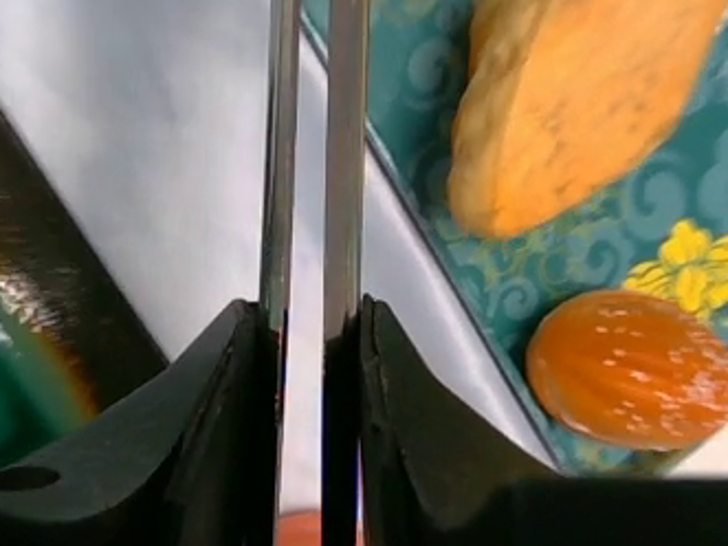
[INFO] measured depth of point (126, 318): 26.3 centimeters
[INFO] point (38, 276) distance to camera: 25.8 centimeters
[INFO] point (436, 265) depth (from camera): 30.3 centimeters
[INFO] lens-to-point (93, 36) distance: 26.8 centimeters
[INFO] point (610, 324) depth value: 30.0 centimeters
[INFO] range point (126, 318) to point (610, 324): 16.2 centimeters
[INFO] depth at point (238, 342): 12.0 centimeters
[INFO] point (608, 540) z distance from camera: 3.3 centimeters
